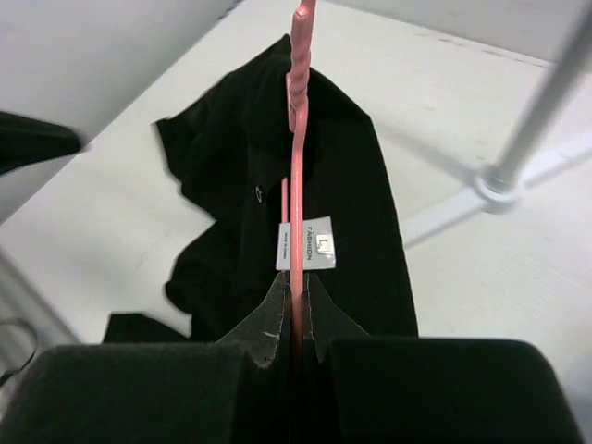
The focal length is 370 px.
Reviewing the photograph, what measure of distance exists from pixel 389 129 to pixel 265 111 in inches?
12.61

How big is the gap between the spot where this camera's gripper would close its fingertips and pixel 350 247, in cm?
6.2

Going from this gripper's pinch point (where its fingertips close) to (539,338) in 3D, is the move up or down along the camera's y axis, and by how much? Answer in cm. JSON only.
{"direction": "down", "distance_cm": 9.2}

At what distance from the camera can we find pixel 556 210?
1.386 ft

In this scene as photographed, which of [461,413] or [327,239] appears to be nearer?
[461,413]

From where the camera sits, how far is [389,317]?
0.185m

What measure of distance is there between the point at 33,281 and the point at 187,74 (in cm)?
42.3

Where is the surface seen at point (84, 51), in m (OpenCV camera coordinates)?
(-0.379, -0.304, 0.631)

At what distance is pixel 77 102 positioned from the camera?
2.131 feet

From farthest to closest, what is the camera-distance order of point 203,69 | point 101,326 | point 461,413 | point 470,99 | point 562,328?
point 203,69 > point 470,99 > point 101,326 > point 562,328 > point 461,413

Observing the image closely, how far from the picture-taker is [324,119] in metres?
0.228

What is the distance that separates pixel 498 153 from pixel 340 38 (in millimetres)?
335

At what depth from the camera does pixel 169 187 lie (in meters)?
0.545

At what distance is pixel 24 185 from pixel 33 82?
16.8 cm

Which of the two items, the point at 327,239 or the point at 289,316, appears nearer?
the point at 289,316

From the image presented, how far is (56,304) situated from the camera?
49.1 centimetres

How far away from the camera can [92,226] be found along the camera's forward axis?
0.540 metres

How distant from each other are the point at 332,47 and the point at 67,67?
0.456 metres

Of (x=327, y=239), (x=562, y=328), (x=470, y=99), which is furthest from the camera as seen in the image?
(x=470, y=99)

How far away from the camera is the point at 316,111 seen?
0.224 metres

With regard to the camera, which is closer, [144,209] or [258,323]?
[258,323]

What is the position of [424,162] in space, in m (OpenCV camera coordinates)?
(0.165, -0.083, 0.485)

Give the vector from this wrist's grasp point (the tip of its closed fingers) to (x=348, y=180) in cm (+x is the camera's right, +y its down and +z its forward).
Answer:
(3.0, -4.9, 6.9)

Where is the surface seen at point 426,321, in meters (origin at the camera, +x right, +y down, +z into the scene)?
(0.137, 0.105, 0.393)

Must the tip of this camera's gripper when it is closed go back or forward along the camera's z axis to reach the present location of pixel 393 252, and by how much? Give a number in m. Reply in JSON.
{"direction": "forward", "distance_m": 0.048}

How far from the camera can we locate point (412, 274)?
420mm

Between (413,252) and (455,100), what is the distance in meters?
0.248
